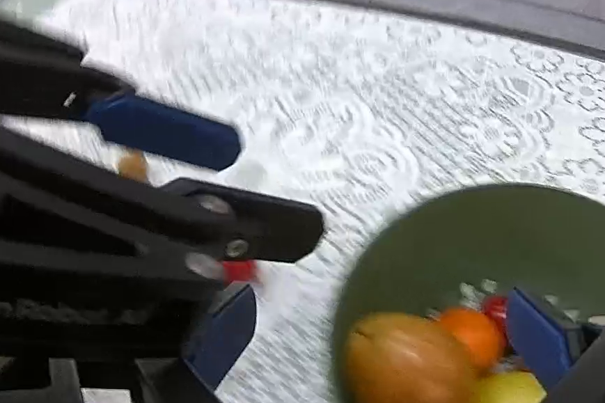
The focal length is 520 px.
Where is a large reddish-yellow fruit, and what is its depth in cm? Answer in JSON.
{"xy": [404, 368], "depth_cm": 21.0}
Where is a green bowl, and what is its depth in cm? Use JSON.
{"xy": [555, 242], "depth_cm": 30.3}
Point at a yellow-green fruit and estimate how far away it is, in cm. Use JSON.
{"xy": [504, 399], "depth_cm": 22.5}
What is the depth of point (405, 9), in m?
1.509
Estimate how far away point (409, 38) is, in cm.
56.4
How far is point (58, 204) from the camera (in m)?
0.073
